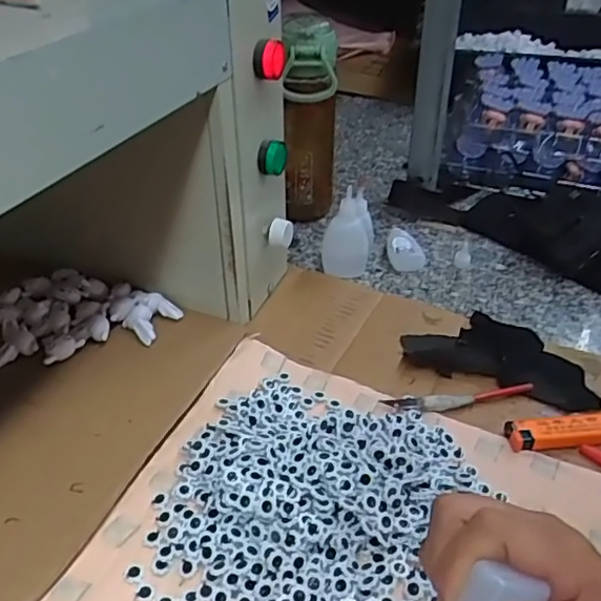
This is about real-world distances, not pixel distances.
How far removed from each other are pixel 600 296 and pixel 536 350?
0.135 metres

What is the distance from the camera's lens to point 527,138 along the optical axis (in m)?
0.704

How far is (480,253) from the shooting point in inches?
25.92

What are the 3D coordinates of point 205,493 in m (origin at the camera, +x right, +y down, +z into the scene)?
(-0.062, 0.126, 0.413)

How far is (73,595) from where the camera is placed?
1.190ft

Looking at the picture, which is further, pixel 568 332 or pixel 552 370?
pixel 568 332

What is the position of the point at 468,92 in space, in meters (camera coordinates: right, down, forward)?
(0.212, -0.263, 0.802)

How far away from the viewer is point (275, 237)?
54.3 cm

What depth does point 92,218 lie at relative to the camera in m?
0.574

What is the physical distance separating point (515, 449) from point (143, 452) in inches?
10.26

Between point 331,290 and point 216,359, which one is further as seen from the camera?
point 331,290

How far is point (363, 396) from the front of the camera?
19.19 inches

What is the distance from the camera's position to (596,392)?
49.4 centimetres

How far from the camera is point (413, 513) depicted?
398 mm

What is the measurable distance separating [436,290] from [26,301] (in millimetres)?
375

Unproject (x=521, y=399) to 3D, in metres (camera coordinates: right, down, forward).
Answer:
(0.169, 0.076, 0.484)

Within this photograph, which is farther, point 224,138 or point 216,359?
point 216,359

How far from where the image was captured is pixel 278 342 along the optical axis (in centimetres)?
53.7

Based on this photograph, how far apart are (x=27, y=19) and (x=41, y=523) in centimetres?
29.0

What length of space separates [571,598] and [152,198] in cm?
44.9

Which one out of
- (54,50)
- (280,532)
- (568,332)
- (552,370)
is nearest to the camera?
(54,50)

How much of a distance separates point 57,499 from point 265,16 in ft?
1.179

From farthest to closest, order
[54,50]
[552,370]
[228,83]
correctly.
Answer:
[552,370]
[228,83]
[54,50]
